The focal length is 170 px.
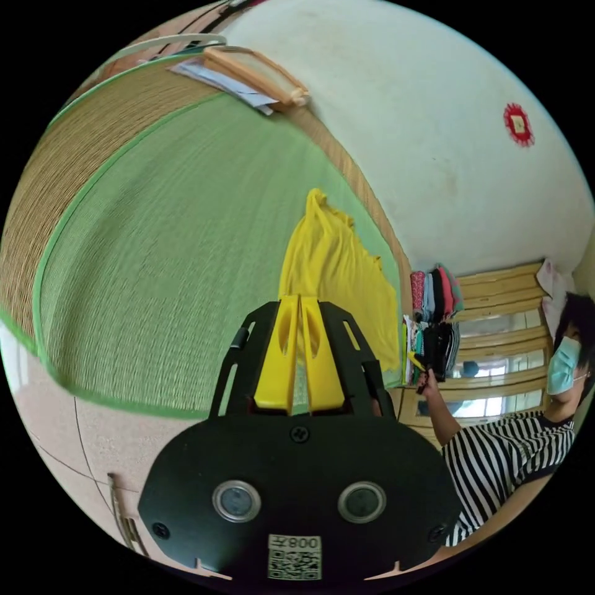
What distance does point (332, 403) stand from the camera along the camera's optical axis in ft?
0.204

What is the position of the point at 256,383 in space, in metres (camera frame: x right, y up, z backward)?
(-0.018, -0.034, -0.068)

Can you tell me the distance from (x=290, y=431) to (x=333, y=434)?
0.045 feet

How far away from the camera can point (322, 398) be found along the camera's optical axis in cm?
6.4

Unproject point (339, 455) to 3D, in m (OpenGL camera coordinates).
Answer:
(0.013, -0.047, -0.041)

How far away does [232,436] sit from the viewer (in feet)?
0.147

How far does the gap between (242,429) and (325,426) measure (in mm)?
27

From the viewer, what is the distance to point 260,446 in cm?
4.3

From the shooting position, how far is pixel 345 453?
4.1 centimetres

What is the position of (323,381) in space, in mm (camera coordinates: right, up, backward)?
(10, -33, -70)

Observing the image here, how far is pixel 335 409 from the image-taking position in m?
0.062

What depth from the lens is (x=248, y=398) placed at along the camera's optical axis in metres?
0.062

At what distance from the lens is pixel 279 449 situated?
4.3 centimetres

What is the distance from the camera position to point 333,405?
6.2 centimetres
